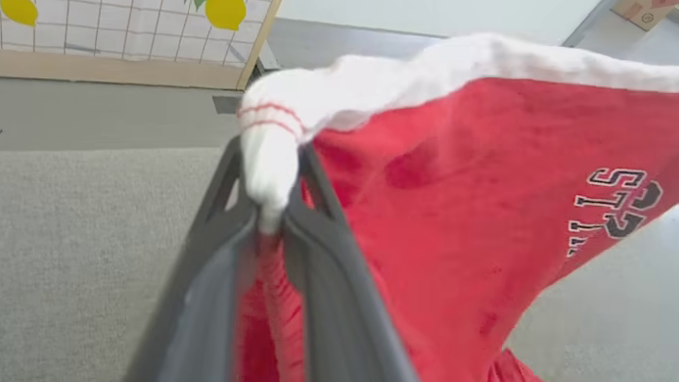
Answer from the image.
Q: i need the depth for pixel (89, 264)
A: 281 millimeters
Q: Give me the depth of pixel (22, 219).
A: 278 millimeters
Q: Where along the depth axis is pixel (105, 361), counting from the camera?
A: 254 millimeters
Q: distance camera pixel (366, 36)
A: 1254 millimeters
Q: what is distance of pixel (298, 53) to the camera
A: 1142 millimeters
